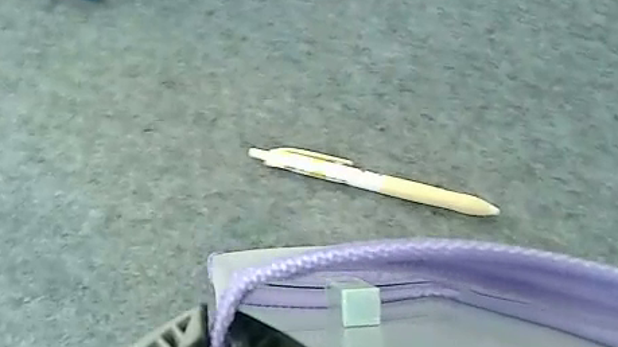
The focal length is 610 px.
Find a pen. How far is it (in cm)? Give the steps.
Location: (325, 167)
Edge pixels: (251, 148), (498, 209)
Size in the image = sqrt((498 - 251)^2 + (209 - 148)^2) = 254 px
Actual size ≈ 14.6 cm
Distance = focal length * actual size / size in the image = 610 * 14.6 / 254 = 35.1 cm
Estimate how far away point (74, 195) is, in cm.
33.6
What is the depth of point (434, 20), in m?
0.414
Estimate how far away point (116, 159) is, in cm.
34.9
